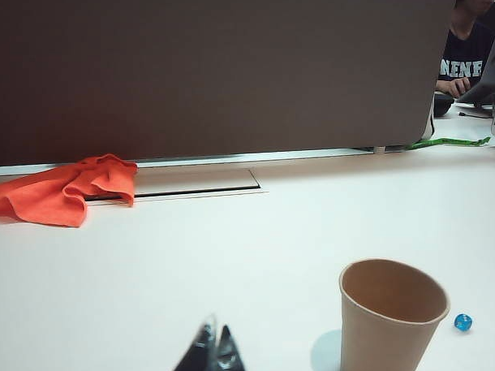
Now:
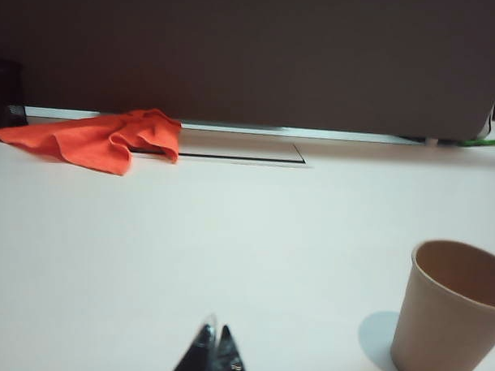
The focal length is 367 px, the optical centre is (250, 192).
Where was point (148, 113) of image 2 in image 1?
[101, 159]
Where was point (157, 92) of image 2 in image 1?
[109, 137]
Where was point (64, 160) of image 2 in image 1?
[19, 219]
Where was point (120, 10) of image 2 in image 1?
[61, 65]
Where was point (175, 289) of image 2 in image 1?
[134, 340]
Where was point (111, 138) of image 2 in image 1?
[65, 190]
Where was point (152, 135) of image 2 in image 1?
[107, 181]
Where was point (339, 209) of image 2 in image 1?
[293, 231]
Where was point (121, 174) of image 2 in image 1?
[77, 225]
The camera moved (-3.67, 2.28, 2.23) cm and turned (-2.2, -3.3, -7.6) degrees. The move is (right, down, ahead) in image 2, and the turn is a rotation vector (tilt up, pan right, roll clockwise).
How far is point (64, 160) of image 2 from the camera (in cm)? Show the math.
In image 1: (19, 219)
Lens distortion: small
With the camera's turn undone = (19, 219) rotated by (2.2, 3.3, 7.6) degrees = (47, 176)
Disparity in x = 47 - 64 = -17 px
Pixels from centre = 47 - 250 = -203 px
Depth = (focal length * move right - pixels from centre * move ahead) / disparity = (367 * (-3.67) - (-203) * 2.23) / (-17) = (-1346.89 - (-452.69)) / (-17) = -894.2 / (-17) = 52.6 cm
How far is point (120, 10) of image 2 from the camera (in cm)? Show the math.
In image 1: (61, 65)
Lens distortion: small
With the camera's turn undone = (61, 65) rotated by (2.2, 3.3, 7.6) degrees = (103, 30)
Disparity in y = 30 - 10 = 20 px
Pixels from centre = 30 - 192 = -162 px
Depth = (focal length * move down - pixels from centre * move ahead) / disparity = (367 * 2.28 - (-162) * 2.23) / 20 = (836.76 - (-361.26)) / 20 = 1198.02 / 20 = 59.9 cm
